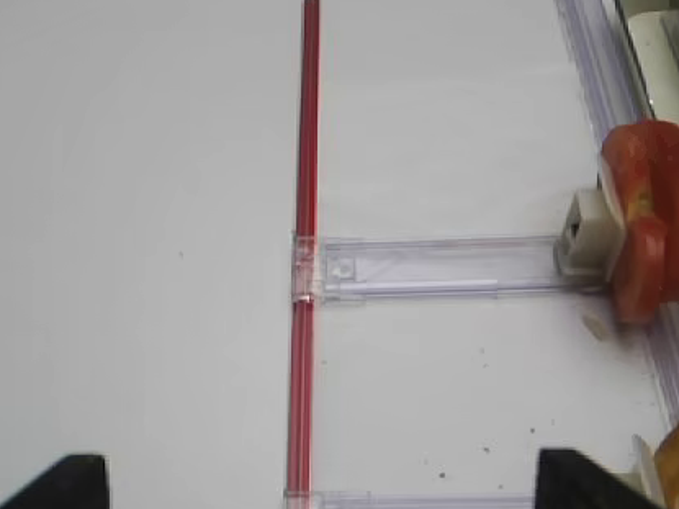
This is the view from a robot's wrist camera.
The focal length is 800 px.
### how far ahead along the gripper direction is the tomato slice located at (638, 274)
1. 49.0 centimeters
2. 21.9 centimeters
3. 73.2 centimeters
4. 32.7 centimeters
2. 21.9 centimeters

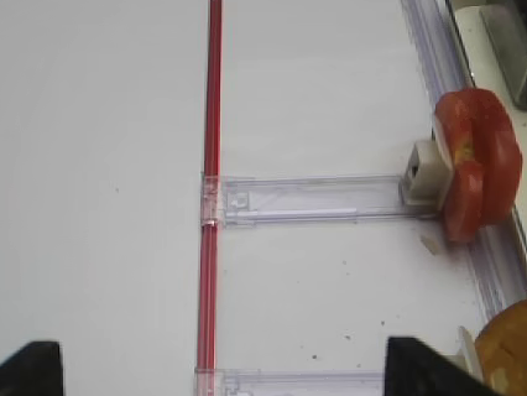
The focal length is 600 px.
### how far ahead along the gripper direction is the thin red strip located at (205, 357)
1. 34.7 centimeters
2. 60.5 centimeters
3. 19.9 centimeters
3. 19.9 centimeters

